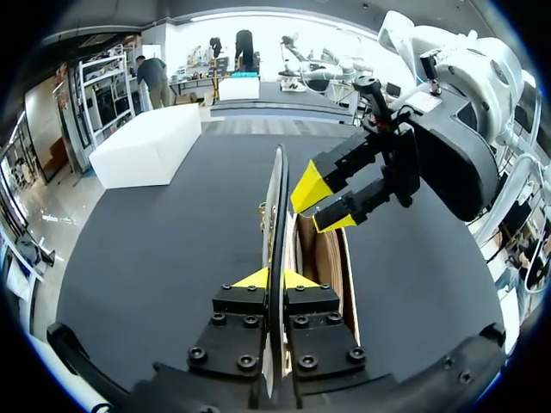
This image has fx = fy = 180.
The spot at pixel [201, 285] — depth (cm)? approx. 27.9 cm
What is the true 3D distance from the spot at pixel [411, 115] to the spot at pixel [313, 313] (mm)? approx. 155 mm
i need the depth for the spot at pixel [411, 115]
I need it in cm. approx. 10.3 cm
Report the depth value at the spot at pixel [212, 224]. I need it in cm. approx. 37.9 cm
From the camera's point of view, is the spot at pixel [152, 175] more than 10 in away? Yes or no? yes
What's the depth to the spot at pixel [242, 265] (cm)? approx. 31.6 cm
